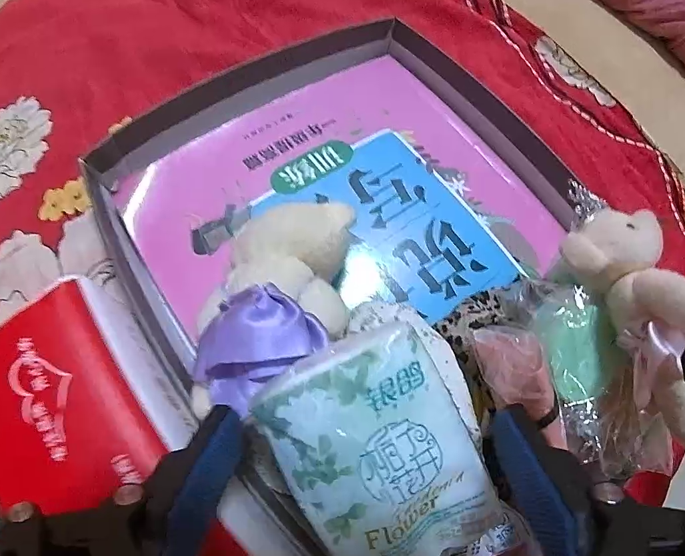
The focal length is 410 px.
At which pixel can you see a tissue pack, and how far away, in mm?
(395, 448), 106 millimetres

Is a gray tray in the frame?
yes

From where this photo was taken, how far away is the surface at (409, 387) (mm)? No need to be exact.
Depth: 110 millimetres.

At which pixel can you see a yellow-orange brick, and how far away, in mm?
This photo doesn't show any yellow-orange brick.

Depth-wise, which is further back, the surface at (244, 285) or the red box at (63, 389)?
the surface at (244, 285)

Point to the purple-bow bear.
(276, 295)

